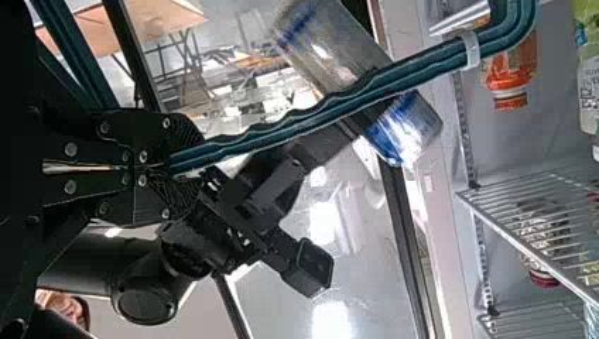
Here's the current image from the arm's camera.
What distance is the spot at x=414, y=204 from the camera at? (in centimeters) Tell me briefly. The spot at x=414, y=204 sits 62.3 cm from the camera.
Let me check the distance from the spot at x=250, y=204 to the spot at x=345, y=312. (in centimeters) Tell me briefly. Between the spot at x=250, y=204 and the spot at x=345, y=312, the distance is 69.5 cm.
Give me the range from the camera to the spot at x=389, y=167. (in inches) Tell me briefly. The spot at x=389, y=167 sits 24.2 in from the camera.
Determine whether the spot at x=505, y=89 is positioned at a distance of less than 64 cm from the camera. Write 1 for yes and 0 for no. 1
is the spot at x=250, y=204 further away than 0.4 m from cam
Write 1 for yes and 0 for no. 0
